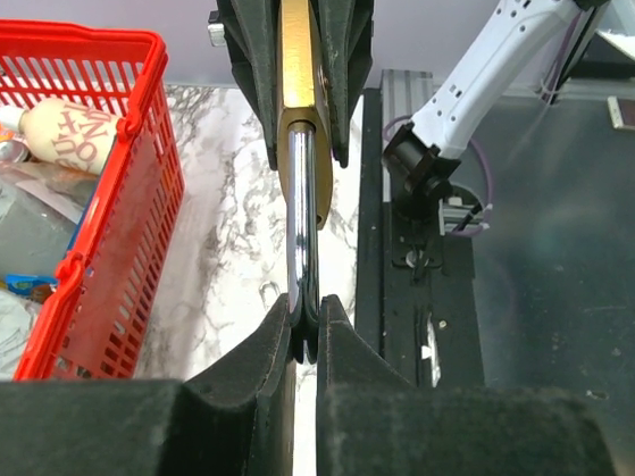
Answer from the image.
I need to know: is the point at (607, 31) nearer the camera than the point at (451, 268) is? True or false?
False.
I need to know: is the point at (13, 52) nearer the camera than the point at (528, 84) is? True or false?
True.
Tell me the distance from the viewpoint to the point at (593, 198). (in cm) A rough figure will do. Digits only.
67
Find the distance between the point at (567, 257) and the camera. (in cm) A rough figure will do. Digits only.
62
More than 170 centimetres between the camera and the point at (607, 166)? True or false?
False.
